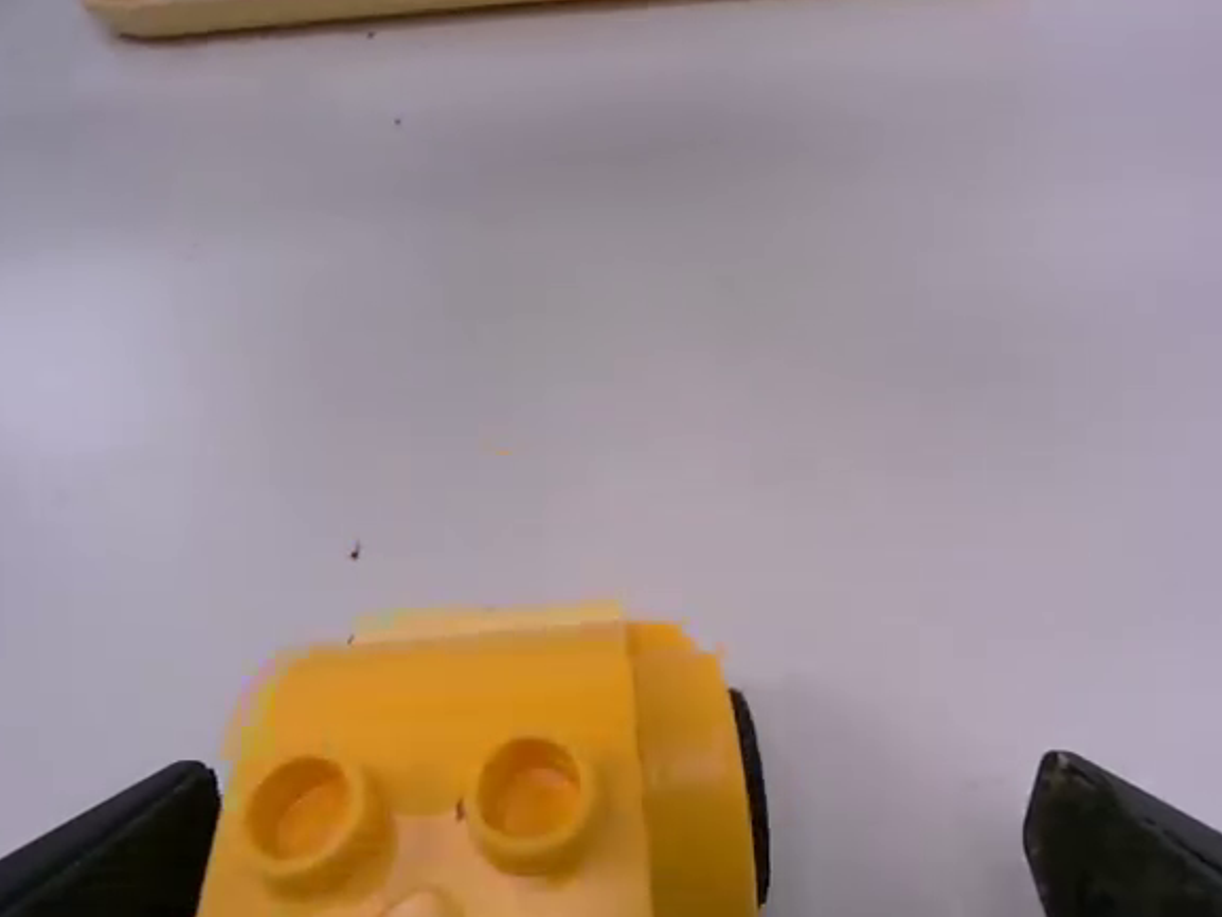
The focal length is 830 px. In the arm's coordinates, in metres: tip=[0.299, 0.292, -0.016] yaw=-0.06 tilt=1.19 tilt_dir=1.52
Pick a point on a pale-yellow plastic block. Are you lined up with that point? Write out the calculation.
Pale-yellow plastic block: pixel (399, 801)
Going straight down, the gripper lands at: (622, 803)
Gap right in the image ≈ -0.017 m
Gap up in the image ≈ -0.010 m
Image right, in the arm's axes = (cos(yaw), sin(yaw)) = (cos(-0.06), sin(-0.06)) = (0.998, -0.060)
Image up, in the arm's axes = (-sin(yaw), cos(yaw)) = (0.060, 0.998)
Move = gap right × image right + gap up × image up = -0.017 × (0.998, -0.060) + (-0.010) × (0.060, 0.998) = (-0.018, -0.009) m
New position = tip + move = (0.299, 0.292) + (-0.018, -0.009) = (0.281, 0.283) m
Length of the move = √((-0.018)² + (-0.009)²) = 0.02012 m
Lined up (within 0.02 m)? 0.02012 ≥ 0.02, so no
